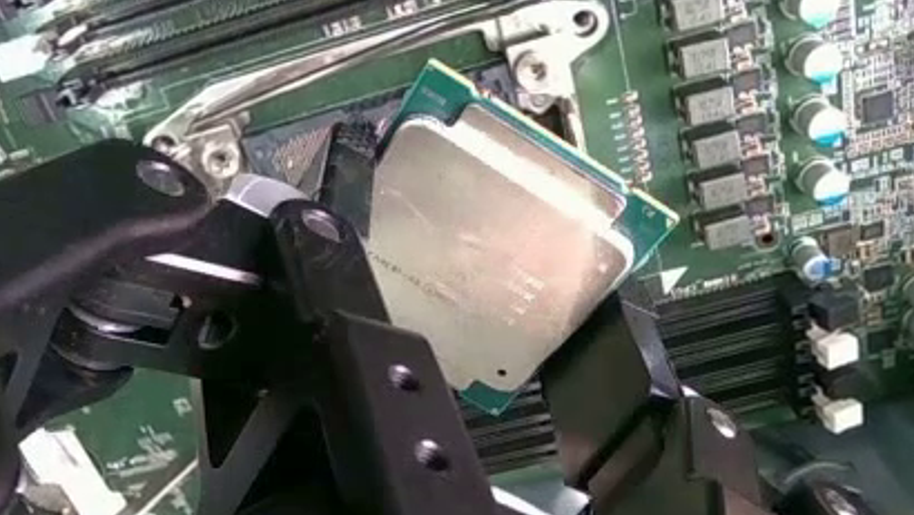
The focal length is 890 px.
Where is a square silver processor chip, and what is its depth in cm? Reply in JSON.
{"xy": [496, 244], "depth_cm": 14.4}
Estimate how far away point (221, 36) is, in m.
0.181
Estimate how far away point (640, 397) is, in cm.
13.1
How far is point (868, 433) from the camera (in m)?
0.227
